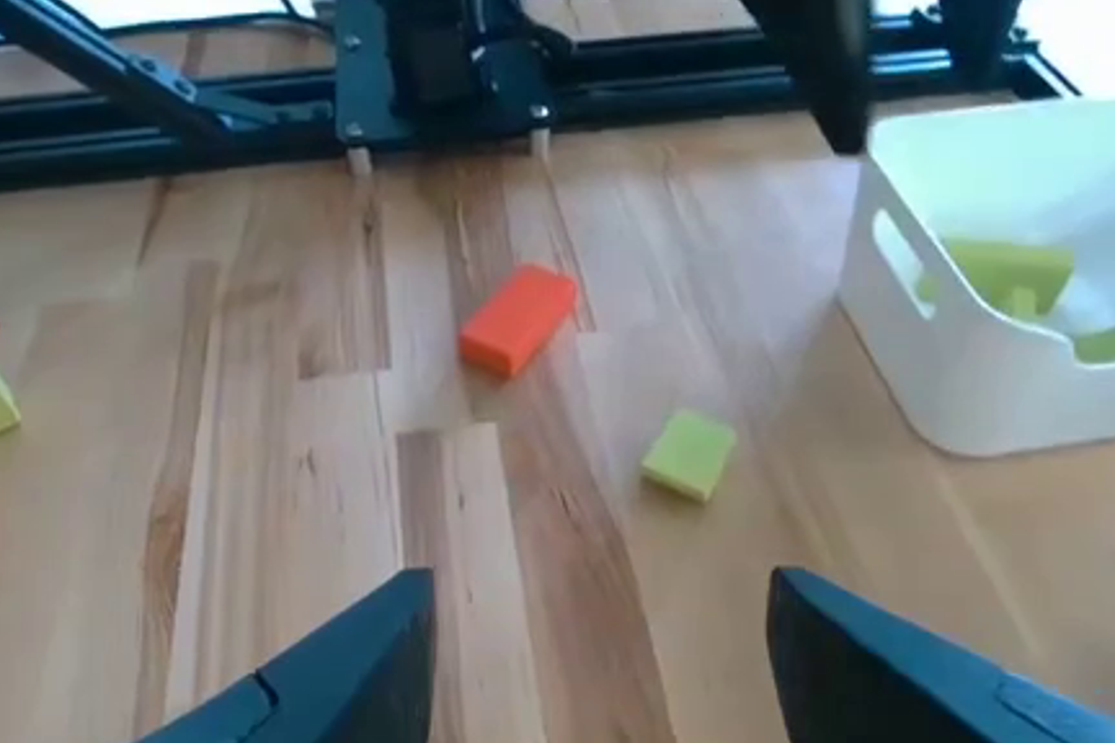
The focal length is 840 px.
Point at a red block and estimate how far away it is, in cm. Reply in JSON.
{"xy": [520, 318], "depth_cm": 39.9}
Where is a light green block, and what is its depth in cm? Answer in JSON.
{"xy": [685, 460], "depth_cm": 34.0}
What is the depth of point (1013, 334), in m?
0.297
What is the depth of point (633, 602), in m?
0.321
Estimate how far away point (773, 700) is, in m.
0.296
